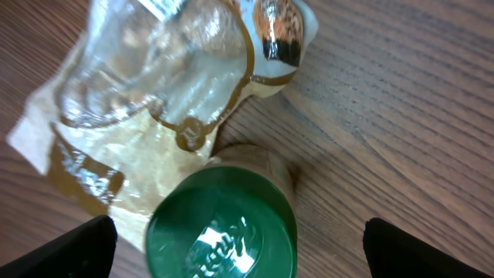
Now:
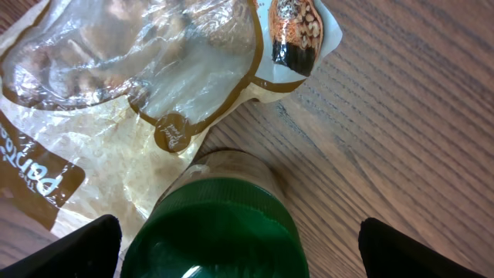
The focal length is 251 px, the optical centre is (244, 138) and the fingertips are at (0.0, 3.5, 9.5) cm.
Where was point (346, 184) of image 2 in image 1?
[358, 164]
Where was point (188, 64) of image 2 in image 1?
[193, 73]
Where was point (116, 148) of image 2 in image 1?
[146, 153]
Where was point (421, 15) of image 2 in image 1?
out of view
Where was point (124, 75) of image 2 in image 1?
[144, 91]
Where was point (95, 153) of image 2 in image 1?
[130, 159]
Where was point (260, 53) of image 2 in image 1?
[252, 54]
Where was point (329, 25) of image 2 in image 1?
[306, 17]
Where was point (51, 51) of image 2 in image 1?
[88, 82]
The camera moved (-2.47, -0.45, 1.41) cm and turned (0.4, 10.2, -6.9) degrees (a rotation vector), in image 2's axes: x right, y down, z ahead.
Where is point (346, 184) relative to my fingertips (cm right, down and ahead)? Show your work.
In image 1: (358, 164)
Lens distortion: small
Without the rotation = (358, 164) rotated by (-0.4, -10.2, 6.9) degrees = (304, 174)
Shift in x = 304 - 346 = -42 px
Pixels from centre = 304 - 244 = 60 px
Depth = (focal length · move right - pixels from centre · move ahead) / shift = (251 · (-2.47) - 60 · 1.41) / (-42) = (-619.97 - 84.6) / (-42) = -704.57 / (-42) = 16.8 cm
Right of the camera = (x - centre x) · depth / focal length = (346 - 244) · 16.8 / 251 = 6.8 cm
Down from the camera = (y - centre y) · depth / focal length = (184 - 138) · 16.8 / 251 = 3.1 cm
Offset = (right, down, depth) - fingertips = (6.8, 3.1, 16.8) - (0.0, 3.5, 9.5) = (6.8, -0.4, 7.3) cm
Between the fingers? no
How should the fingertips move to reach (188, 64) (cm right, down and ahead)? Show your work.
In image 1: (193, 73)
Lens distortion: small
Without the rotation = (193, 73) rotated by (-0.4, -10.2, 6.9) degrees = (153, 63)
Shift in x = 153 - 188 = -35 px
Pixels from centre = 153 - 244 = -91 px
Depth = (focal length · move right - pixels from centre · move ahead) / shift = (251 · (-2.47) - (-91) · 1.41) / (-35) = (-619.97 - (-128.31)) / (-35) = -491.66 / (-35) = 14.0 cm
Right of the camera = (x - centre x) · depth / focal length = (188 - 244) · 14.0 / 251 = -3.1 cm
Down from the camera = (y - centre y) · depth / focal length = (64 - 138) · 14.0 / 251 = -4.1 cm
Offset = (right, down, depth) - fingertips = (-3.1, -4.1, 14.0) - (0.0, 3.5, 9.5) = (-3.1, -7.6, 4.5) cm
Between the fingers? no
